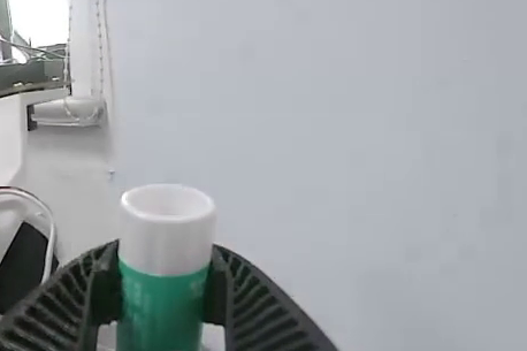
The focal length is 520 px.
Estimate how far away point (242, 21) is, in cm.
46.4
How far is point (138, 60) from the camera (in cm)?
55.9
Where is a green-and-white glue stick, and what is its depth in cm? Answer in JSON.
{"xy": [165, 227], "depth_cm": 11.0}
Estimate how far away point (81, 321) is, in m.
0.098
